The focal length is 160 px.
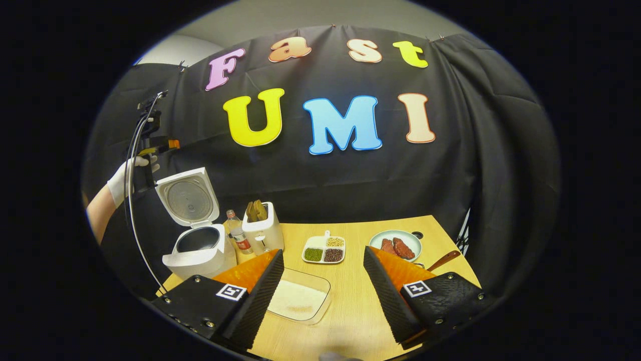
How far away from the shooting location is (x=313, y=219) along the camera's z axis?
83.6cm

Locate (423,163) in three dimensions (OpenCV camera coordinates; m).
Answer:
(0.520, -0.118, 0.706)

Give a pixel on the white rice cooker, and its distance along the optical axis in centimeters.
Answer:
(201, 252), 33.8 centimeters

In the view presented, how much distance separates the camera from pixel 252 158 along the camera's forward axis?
2.452 feet

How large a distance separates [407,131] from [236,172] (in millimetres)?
904

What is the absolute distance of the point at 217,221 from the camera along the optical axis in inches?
32.30

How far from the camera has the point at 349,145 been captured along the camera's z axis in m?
0.719

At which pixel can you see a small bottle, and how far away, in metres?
(238, 236), 0.512 metres

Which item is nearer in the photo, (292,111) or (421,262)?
(421,262)

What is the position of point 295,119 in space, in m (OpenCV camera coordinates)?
(-0.127, -0.343, 0.690)

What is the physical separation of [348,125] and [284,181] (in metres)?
0.431

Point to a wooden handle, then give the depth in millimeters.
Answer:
(443, 260), 226 millimeters

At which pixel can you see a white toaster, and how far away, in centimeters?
(261, 236), 49.3 centimeters

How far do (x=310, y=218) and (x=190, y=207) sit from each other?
0.593 m

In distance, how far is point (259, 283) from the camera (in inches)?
3.13

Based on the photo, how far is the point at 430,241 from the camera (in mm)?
502

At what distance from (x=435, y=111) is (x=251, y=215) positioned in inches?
41.01

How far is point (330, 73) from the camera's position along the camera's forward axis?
613mm

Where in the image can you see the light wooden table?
(350,310)

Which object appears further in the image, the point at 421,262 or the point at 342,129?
the point at 342,129

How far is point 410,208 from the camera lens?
779mm

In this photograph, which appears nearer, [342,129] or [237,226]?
[237,226]
